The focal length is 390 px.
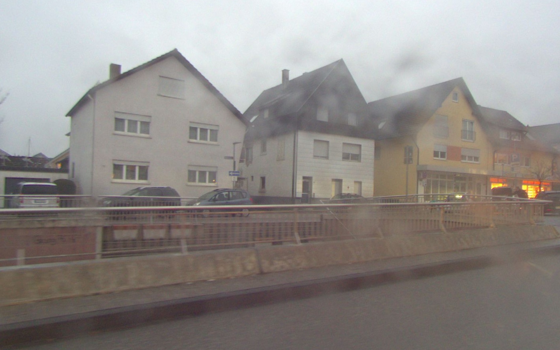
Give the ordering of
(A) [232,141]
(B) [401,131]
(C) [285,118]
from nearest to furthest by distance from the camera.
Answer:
(A) [232,141]
(C) [285,118]
(B) [401,131]

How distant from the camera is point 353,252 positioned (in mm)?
7101

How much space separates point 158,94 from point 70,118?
998 centimetres

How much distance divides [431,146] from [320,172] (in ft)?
41.9

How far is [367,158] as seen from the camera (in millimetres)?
36332

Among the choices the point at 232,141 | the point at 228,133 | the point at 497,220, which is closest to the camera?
the point at 497,220

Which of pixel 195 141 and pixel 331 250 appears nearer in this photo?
pixel 331 250

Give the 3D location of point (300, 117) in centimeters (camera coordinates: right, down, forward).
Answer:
(165, -455, 3214)

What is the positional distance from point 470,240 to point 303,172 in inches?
923

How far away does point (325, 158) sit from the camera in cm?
3361

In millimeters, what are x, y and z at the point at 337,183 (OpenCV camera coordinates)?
(5034, 708, 34770)

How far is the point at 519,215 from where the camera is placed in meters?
10.8

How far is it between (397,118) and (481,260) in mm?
34181

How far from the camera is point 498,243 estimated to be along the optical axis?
9.28 m

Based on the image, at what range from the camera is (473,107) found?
136ft

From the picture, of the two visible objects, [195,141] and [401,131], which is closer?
[195,141]

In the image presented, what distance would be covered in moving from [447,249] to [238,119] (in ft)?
70.4

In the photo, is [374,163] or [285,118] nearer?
[285,118]

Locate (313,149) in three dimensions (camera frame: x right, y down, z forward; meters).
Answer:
(2.82, -2.05, 33.26)

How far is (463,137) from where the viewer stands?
135ft

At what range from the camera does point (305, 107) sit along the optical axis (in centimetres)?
3241

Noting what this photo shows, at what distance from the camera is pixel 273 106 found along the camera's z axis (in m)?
36.1

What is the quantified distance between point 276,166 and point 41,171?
17929mm
